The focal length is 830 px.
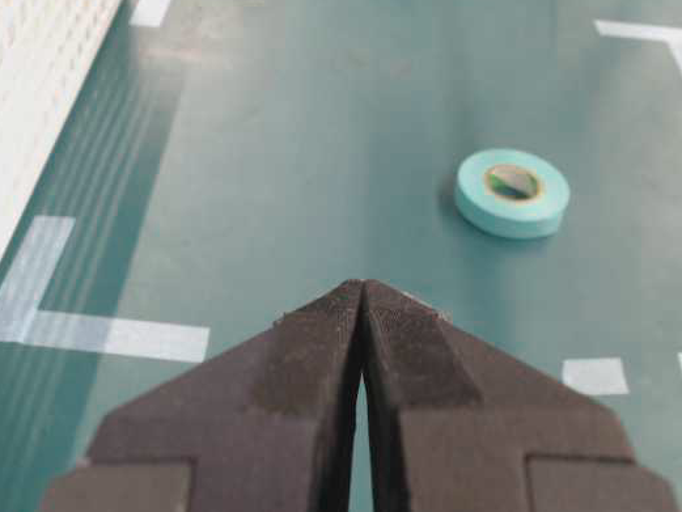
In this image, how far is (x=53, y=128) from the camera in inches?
16.04

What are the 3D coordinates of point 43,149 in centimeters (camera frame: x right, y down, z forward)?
(-14.2, -5.1, 39.6)

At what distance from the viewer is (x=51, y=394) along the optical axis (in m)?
0.312

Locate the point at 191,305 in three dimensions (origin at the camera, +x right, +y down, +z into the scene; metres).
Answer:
(-0.063, 0.021, 0.352)

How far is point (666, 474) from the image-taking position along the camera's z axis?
1.034ft

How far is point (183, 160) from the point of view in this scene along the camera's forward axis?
0.421 m

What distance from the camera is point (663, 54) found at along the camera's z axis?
556mm

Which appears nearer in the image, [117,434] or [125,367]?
[117,434]

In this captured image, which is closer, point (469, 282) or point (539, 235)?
point (469, 282)

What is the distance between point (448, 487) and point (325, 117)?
40.4cm

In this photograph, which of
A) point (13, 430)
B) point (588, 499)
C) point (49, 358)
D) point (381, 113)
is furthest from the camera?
point (381, 113)

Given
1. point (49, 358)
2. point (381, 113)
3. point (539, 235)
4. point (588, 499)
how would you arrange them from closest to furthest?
1. point (588, 499)
2. point (49, 358)
3. point (539, 235)
4. point (381, 113)

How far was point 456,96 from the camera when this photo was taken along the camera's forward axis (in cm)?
49.1

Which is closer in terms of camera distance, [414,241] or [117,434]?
[117,434]

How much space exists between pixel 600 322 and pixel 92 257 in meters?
0.226

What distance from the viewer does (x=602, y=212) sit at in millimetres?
427

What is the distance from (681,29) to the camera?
1.918 ft

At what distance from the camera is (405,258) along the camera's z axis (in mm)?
387

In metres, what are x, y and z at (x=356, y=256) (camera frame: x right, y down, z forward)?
(0.007, 0.000, 0.385)

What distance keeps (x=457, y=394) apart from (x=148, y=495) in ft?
0.114

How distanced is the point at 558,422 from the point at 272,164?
0.360 meters

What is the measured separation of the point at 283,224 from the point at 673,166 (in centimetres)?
22.5

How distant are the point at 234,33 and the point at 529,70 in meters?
0.184
